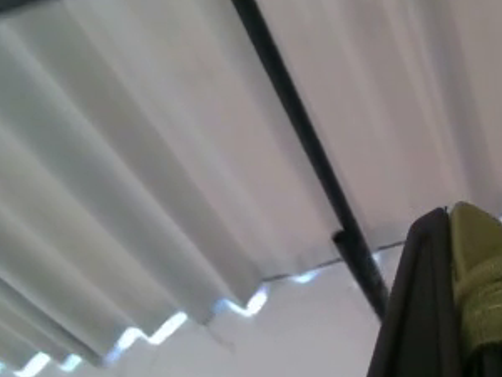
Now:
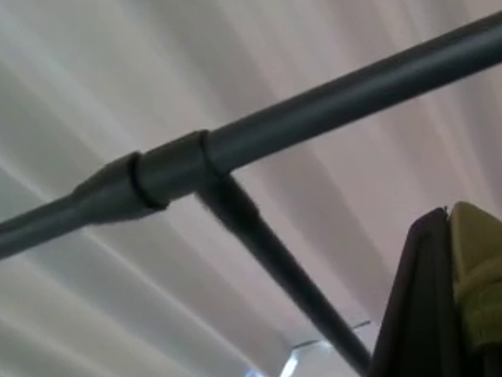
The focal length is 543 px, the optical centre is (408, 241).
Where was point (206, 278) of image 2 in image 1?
[193, 198]
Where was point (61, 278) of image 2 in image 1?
[62, 177]
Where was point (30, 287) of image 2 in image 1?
[33, 185]
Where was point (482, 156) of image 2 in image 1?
[446, 100]
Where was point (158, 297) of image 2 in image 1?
[147, 210]
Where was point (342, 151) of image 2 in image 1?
[324, 84]
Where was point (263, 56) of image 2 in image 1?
out of view
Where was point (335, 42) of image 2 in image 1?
out of view
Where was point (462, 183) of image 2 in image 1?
[428, 127]
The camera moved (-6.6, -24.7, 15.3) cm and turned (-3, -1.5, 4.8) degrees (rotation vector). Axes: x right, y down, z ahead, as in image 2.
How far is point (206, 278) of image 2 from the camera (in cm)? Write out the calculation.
In image 1: (193, 198)
Lens distortion: small
With the camera's turn undone = (193, 198) rotated by (3, 1.5, -4.8) degrees = (204, 187)
Disparity in y = 187 − 278 = -91 px
Pixels from centre = 187 − 241 = -54 px
Depth = (focal length × move down − pixels from centre × move ahead) / disparity = (543 × (-24.7) − (-54) × 15.3) / (-91) = (-13412.1 − (-826.2)) / (-91) = -12585.9 / (-91) = 138.3 cm
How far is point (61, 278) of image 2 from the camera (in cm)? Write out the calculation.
In image 1: (62, 177)
Lens distortion: too large to triangulate
Estimated depth ≈ 123.1 cm
